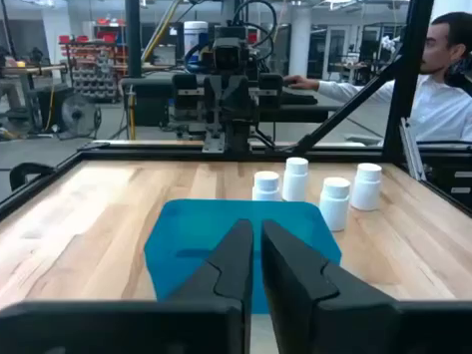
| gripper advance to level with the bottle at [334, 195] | 32.5 cm |
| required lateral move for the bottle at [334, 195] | Right |
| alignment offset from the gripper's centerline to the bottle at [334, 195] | 14.1 cm to the right, 12.4 cm down |
